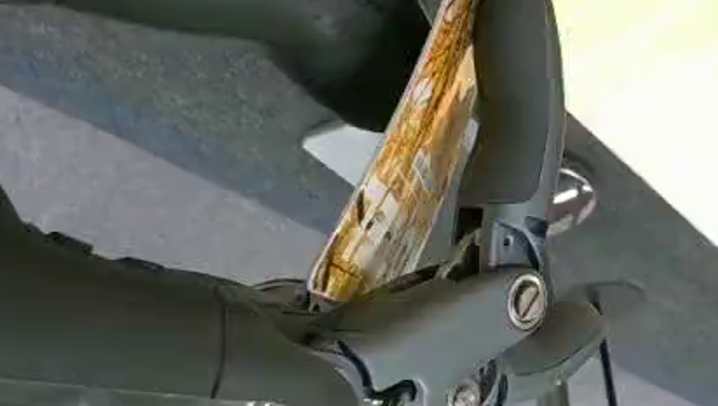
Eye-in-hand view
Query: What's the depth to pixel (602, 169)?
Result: 1.69 meters
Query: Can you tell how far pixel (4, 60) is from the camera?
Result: 1.41 meters
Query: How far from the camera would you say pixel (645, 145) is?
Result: 0.32 meters
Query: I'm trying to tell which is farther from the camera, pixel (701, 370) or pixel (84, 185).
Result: Pixel (701, 370)
